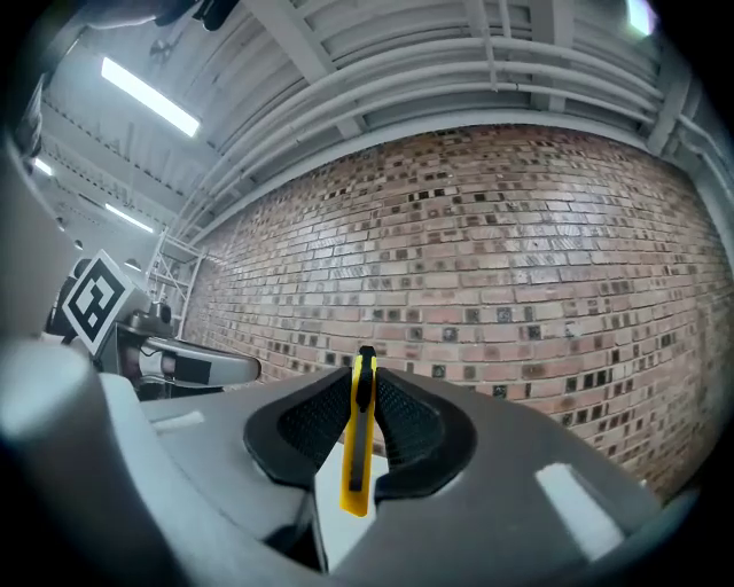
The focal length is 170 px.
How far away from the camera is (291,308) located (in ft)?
2.724

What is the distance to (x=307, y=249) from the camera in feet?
3.008

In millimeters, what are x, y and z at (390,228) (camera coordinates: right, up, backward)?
(113, 257, -735)

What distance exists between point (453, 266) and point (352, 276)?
40.3 cm

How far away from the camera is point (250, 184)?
1.890 metres

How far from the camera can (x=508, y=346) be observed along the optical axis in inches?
16.81

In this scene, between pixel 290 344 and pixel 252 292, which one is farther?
pixel 252 292

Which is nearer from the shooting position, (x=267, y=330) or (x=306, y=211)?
(x=267, y=330)

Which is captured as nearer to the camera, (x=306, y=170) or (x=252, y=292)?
(x=252, y=292)

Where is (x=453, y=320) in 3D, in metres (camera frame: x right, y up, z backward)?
(0.290, -0.109, -0.523)

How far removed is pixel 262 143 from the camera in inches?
43.64

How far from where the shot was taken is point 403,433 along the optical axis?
7.2cm

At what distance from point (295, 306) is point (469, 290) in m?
0.763

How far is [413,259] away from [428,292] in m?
0.145

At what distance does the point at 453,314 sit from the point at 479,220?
1.272 ft

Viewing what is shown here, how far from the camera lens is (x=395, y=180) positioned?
82.2 cm

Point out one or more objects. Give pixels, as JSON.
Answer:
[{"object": "yellow utility knife", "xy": [359, 441]}]

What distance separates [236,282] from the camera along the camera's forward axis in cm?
117.5
